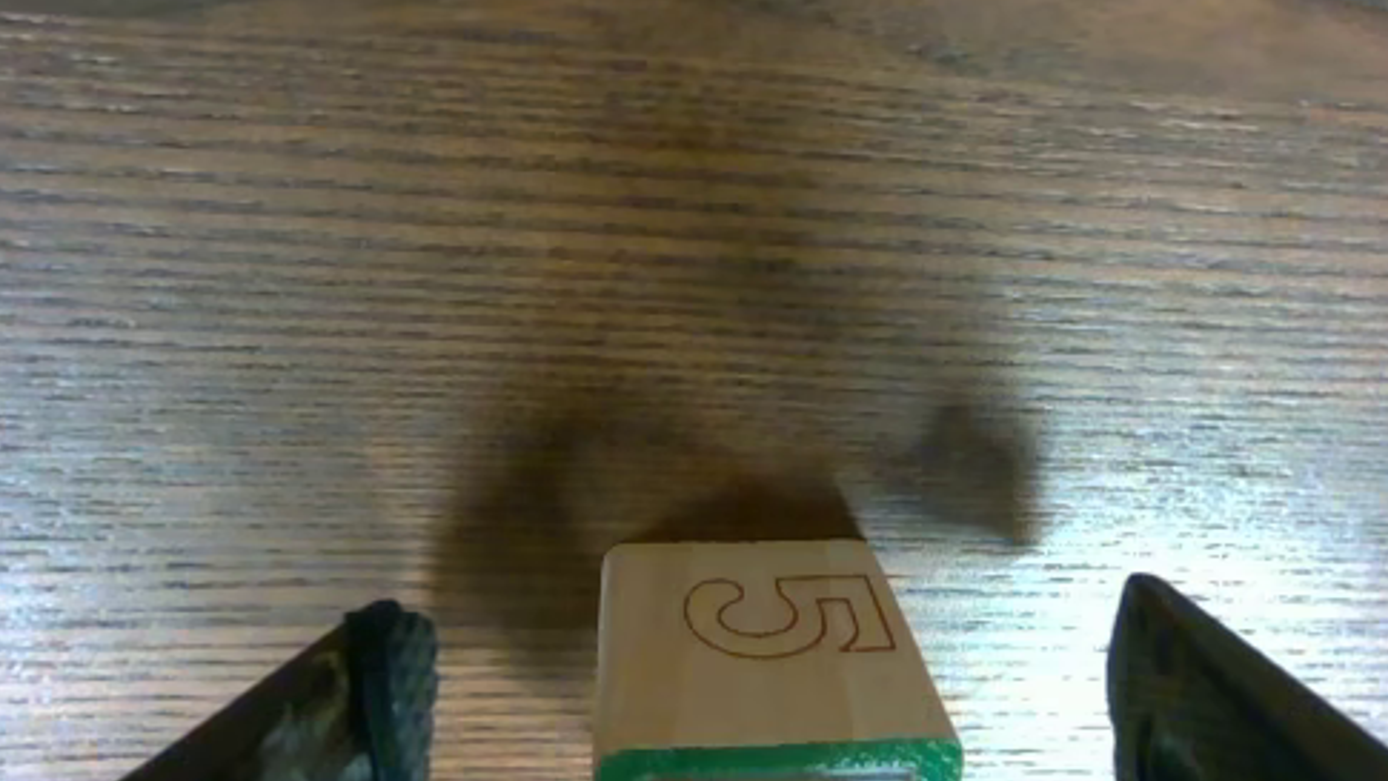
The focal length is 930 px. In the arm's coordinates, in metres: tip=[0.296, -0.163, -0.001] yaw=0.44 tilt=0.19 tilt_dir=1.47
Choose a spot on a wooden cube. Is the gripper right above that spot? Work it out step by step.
Wooden cube: at (774, 722)
Where the gripper would land: (730, 649)
Error right in the image ~ 0.003 m
Error up in the image ~ 0.005 m (as if seen from straight overhead; perspective puts the point's pixel below the landing spot)
Image right, in the arm's axes = (cos(yaw), sin(yaw)) = (cos(0.44), sin(0.44)) = (0.905, 0.426)
Image up, in the arm's axes = (-sin(yaw), cos(yaw)) = (-0.426, 0.905)
Move = error right * image right + error up * image up = 0.003 * (0.905, 0.426) + 0.005 * (-0.426, 0.905) = (0.001, 0.006) m
Target = tip + move = (0.296, -0.163) + (0.001, 0.006) = (0.297, -0.157) m
Distance to move = sqrt(0.001**2 + 0.006**2) = 0.006 m
Lined up (within 0.02 m)? 0.006 < 0.02, so yes
